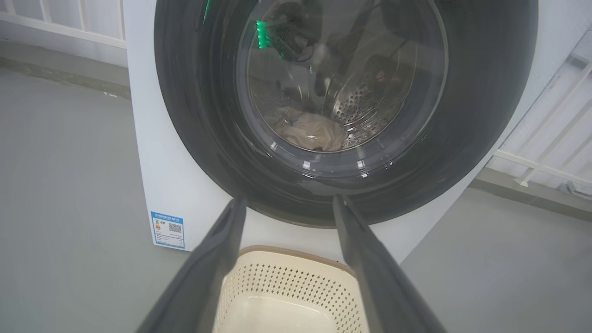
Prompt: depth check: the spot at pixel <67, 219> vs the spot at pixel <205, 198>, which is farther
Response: The more distant is the spot at pixel <67, 219>.

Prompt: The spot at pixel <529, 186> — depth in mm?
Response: It's 1390 millimetres away.

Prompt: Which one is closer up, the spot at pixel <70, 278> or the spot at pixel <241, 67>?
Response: The nearer one is the spot at pixel <241, 67>.

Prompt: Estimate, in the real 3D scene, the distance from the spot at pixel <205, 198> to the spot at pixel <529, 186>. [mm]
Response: My estimate is 1927 millimetres.

